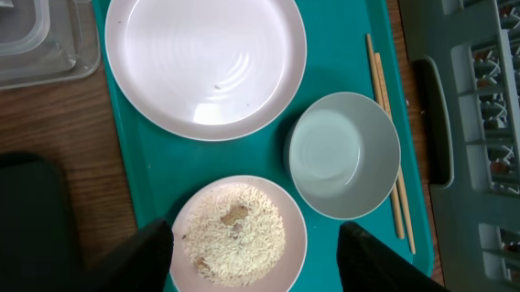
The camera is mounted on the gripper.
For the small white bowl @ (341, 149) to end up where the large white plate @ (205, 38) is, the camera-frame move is 14.4 centimeters to the left, 11.1 centimeters up and 3.6 centimeters back.
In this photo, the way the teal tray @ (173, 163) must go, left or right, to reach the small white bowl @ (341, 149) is right.
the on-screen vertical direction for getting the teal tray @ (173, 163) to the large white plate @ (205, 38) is up
